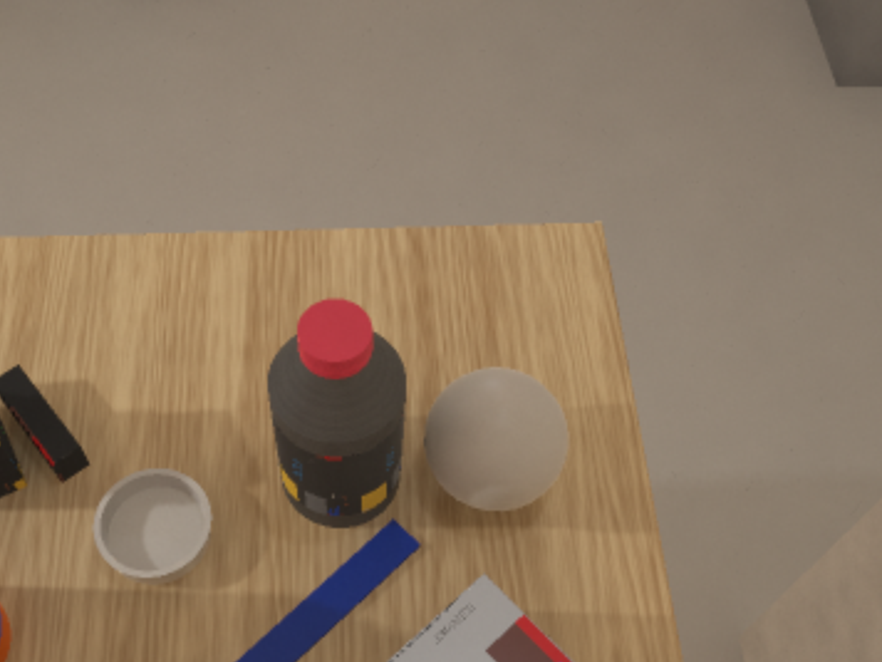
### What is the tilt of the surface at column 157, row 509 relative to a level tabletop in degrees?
0 deg

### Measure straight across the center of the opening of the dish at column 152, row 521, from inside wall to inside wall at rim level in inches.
2 inches

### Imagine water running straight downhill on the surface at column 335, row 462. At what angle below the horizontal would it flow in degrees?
90 deg

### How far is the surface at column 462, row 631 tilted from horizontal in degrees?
0 deg

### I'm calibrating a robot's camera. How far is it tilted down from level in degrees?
57 deg

